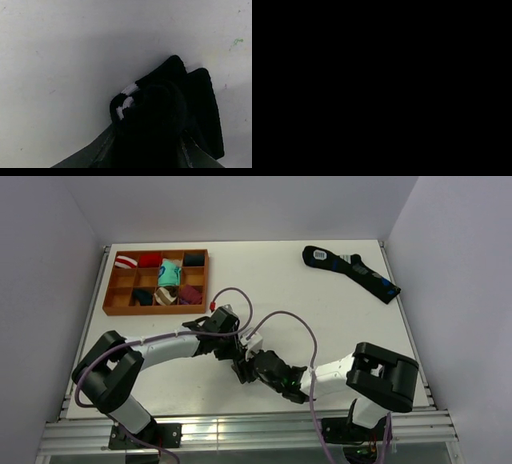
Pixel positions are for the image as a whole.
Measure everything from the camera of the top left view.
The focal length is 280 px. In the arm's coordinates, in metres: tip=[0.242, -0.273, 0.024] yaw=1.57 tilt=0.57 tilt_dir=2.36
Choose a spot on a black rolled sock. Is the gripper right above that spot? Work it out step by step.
Black rolled sock: pixel (150, 124)
Going straight down, the gripper lands at: (148, 130)
Gap right in the image ≈ -0.005 m
Gap up in the image ≈ 0.014 m
Image right, in the arm's axes = (cos(yaw), sin(yaw)) = (cos(1.57), sin(1.57)) = (0.001, 1.000)
Image up, in the arm's axes = (-sin(yaw), cos(yaw)) = (-1.000, 0.001)
Move = gap right * image right + gap up * image up = -0.005 * (0.001, 1.000) + 0.014 * (-1.000, 0.001) = (-0.014, -0.005) m
Goal = tip + move = (0.242, -0.273) + (-0.014, -0.005) = (0.228, -0.278) m
Distance to move = sqrt((-0.014)^2 + (-0.005)^2) = 0.015 m
Lined up (within 0.02 m)? 0.015 < 0.02, so yes
